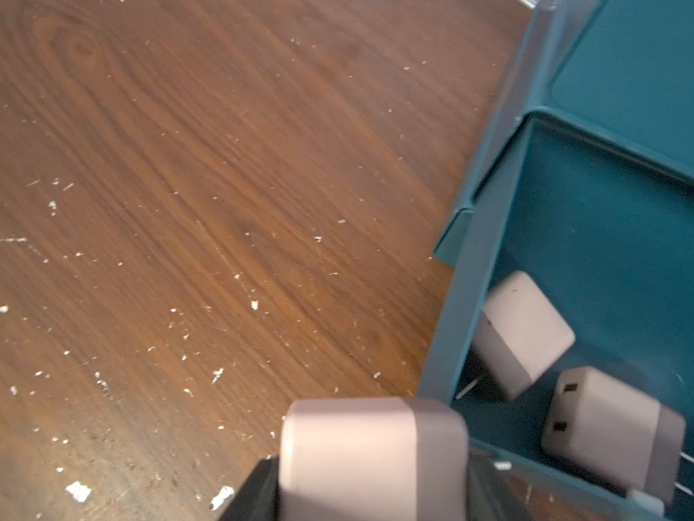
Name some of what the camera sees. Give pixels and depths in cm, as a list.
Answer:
- peach plug [370, 452]: 7.7 cm

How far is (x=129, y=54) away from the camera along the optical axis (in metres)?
0.343

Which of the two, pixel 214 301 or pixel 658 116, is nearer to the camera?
pixel 658 116

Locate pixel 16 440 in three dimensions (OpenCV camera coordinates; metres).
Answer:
(-0.206, 0.105, 0.222)

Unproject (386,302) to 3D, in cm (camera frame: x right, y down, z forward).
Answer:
(3.1, 3.1, 27.5)

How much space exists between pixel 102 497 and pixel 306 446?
218 millimetres

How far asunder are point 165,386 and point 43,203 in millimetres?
169

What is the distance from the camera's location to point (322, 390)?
248mm

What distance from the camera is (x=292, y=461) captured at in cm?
7.7

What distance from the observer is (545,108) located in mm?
138

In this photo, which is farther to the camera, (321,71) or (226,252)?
(321,71)

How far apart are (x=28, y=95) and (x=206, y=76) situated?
0.484 ft

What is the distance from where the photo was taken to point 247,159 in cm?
31.2

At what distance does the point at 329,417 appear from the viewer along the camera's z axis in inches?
3.16

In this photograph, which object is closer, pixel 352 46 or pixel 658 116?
pixel 658 116

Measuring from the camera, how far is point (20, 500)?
21.1 centimetres

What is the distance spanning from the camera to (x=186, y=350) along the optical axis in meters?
0.251

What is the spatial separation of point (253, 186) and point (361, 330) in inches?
5.64
